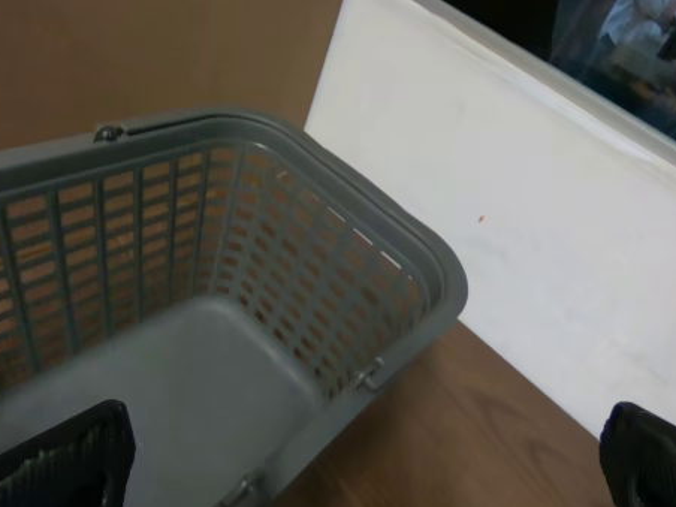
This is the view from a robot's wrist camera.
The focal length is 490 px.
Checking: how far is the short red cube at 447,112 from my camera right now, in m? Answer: I can't spot any short red cube.
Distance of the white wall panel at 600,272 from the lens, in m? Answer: Estimated at 0.607 meters.
